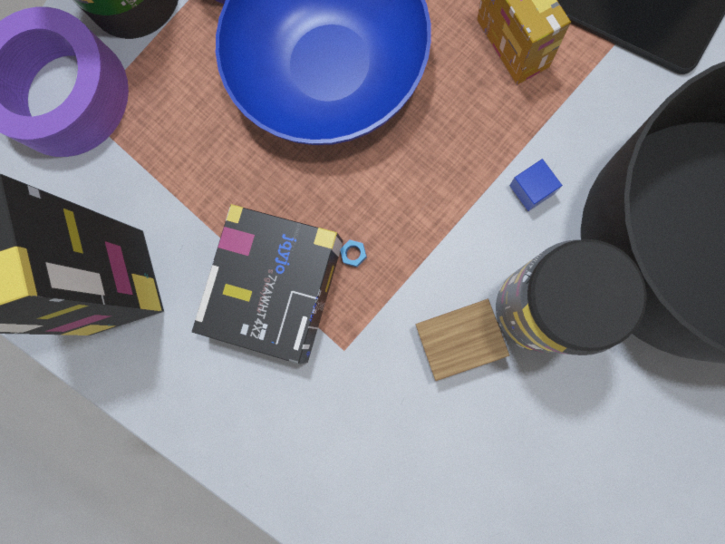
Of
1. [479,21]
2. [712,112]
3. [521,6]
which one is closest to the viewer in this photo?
[521,6]

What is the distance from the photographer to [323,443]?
0.487 m

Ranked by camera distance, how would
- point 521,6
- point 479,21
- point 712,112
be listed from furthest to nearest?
1. point 479,21
2. point 712,112
3. point 521,6

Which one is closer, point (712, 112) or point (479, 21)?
point (712, 112)

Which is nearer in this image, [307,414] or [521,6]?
[521,6]

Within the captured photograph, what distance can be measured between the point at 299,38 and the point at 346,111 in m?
0.080

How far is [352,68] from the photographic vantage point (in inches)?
20.36

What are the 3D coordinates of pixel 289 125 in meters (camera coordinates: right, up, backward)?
(-0.061, 0.122, -0.502)

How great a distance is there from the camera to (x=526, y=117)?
1.647ft

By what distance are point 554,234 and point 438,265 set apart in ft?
0.319

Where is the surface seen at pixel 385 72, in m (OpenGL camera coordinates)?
(0.020, 0.170, -0.512)

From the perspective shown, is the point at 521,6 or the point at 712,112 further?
the point at 712,112

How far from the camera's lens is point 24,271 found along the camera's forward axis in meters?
0.338

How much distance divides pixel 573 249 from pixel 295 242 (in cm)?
21.3

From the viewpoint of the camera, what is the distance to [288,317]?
1.512 feet

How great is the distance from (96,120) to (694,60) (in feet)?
1.626

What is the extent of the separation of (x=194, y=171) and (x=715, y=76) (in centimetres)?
40.2

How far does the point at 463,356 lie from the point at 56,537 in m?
0.322

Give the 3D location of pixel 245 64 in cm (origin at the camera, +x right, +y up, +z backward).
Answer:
(-10.0, 17.6, -51.0)

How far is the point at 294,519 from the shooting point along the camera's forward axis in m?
0.483

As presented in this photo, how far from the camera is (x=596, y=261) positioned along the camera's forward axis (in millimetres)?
341

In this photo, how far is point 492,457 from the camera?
47.4 cm

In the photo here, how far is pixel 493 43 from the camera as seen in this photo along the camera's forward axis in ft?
1.661
